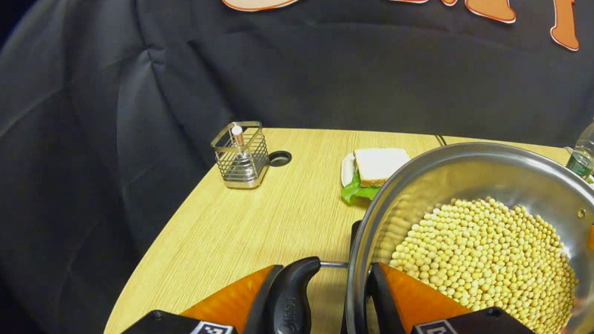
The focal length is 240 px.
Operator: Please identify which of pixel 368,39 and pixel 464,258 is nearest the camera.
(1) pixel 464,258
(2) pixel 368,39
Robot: (1)
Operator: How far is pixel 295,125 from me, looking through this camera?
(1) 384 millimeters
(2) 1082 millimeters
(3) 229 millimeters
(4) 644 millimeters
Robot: (4)
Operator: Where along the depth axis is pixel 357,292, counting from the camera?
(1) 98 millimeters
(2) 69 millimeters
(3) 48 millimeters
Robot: (1)
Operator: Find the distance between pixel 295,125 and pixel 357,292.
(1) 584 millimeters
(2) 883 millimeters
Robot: (1)
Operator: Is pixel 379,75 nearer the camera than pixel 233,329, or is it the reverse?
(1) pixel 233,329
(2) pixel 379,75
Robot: (1)
